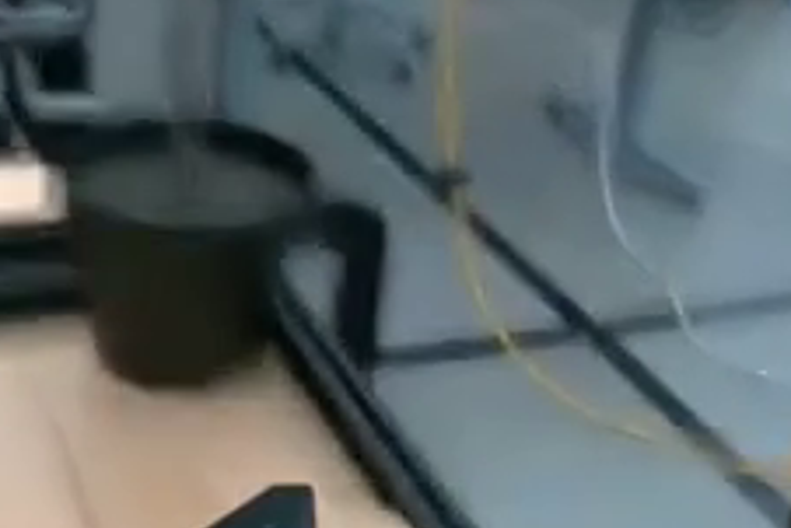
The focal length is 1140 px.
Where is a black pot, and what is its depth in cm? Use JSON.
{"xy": [187, 218], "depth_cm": 47.8}
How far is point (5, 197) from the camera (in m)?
0.629
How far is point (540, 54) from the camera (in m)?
3.963
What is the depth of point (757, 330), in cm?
250.8
